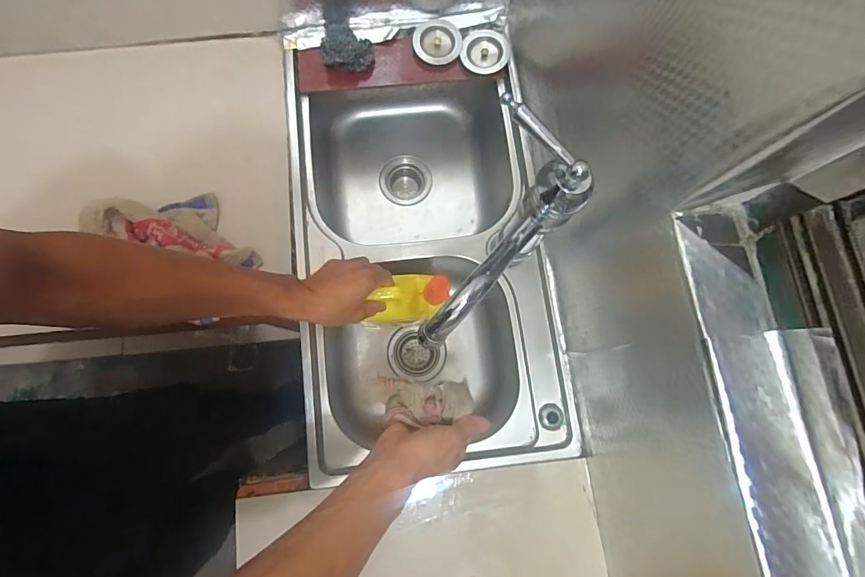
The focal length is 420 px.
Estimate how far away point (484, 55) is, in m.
0.742
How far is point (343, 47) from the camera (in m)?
0.715
